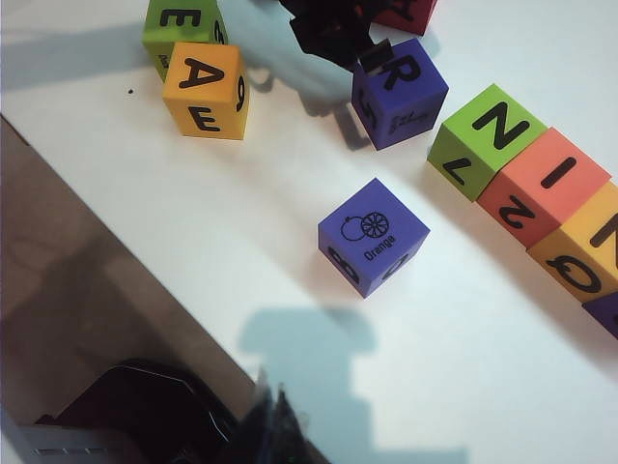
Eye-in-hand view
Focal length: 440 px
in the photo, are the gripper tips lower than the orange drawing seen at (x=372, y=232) yes
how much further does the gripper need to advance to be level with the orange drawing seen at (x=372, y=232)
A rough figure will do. 0.18 metres
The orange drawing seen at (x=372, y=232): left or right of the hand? right
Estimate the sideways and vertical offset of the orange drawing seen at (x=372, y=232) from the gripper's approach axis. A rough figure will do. right by 0.04 metres, down by 0.07 metres
